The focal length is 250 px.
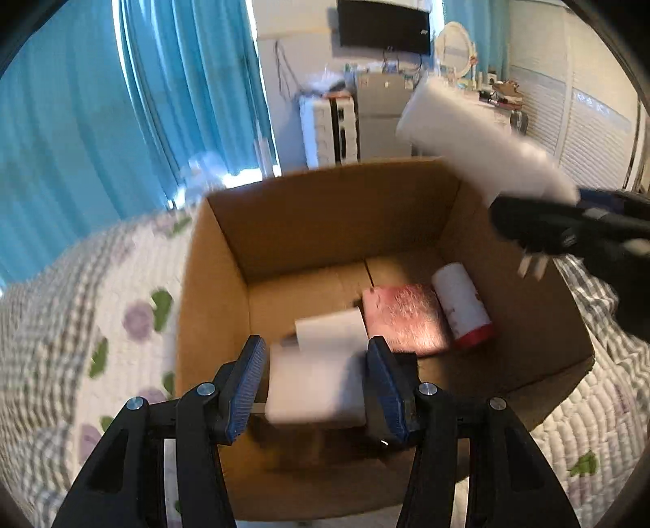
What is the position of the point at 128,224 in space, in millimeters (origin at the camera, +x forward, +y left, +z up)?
(316, 302, 87)

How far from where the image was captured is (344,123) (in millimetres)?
1290

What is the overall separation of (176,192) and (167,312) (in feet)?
6.374

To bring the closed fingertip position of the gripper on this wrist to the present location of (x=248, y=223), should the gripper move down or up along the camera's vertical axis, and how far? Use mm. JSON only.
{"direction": "up", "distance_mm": 76}

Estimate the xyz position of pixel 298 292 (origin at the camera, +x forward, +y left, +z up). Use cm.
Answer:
(23.2, 1.6, -1.3)

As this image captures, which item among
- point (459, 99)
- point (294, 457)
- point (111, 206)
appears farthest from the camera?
point (111, 206)

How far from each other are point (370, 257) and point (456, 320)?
10.5 cm

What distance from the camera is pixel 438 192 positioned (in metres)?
0.190

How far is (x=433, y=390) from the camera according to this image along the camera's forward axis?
2.83 inches

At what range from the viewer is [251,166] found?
183.9 centimetres

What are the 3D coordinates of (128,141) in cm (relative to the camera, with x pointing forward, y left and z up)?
(109.6, 120.7, 88.9)

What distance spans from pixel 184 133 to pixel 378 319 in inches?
79.03

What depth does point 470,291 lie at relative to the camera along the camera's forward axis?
18.3 cm

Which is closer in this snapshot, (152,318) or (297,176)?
(297,176)

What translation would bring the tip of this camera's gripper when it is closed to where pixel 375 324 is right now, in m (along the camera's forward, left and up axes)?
(0.066, -0.049, -0.003)

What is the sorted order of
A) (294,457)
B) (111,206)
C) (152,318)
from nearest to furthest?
(294,457) < (152,318) < (111,206)

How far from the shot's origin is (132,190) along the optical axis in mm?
1162

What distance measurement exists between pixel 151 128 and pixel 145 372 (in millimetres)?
1947

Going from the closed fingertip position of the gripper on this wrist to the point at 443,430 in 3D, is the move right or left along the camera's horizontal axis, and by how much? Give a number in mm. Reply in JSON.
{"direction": "right", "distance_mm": 37}

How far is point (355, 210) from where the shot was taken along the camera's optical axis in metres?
0.195

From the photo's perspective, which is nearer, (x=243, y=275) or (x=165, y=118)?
(x=243, y=275)

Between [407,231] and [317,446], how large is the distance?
0.660 ft

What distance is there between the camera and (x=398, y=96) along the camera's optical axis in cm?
120.5

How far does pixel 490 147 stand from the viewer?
66 millimetres

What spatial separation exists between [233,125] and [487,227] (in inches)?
76.56

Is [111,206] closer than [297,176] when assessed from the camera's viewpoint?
No

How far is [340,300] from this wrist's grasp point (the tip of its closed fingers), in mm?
97
